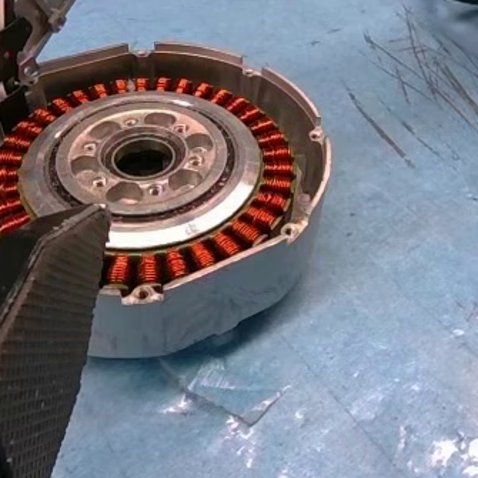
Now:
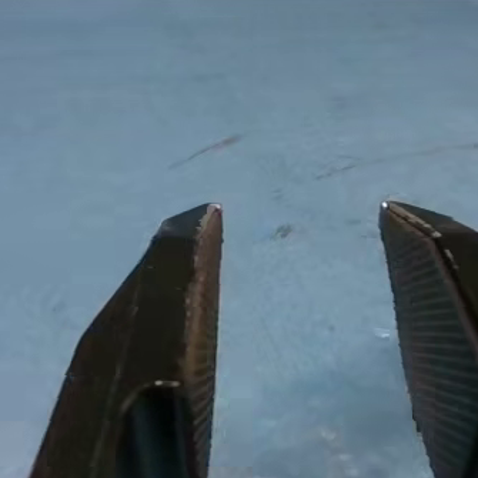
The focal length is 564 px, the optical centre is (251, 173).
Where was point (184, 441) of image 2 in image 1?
on the gripper
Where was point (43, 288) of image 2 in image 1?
out of view
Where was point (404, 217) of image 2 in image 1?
on the gripper
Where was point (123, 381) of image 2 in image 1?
on the gripper
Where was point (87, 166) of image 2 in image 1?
out of view
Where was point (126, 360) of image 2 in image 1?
on the gripper
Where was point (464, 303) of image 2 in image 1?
on the gripper
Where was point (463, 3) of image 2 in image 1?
out of view
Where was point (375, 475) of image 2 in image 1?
out of view
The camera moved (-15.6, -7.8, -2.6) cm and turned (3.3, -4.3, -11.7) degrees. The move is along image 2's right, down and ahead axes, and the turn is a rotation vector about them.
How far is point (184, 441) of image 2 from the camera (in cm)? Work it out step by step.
Match in image 1: it moves with the camera, so can't triangulate
Depth by eye ≈ 6.6 cm
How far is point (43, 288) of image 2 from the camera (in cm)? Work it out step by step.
Match in image 1: out of view, so can't triangulate
Depth by eye ≈ 20.3 cm
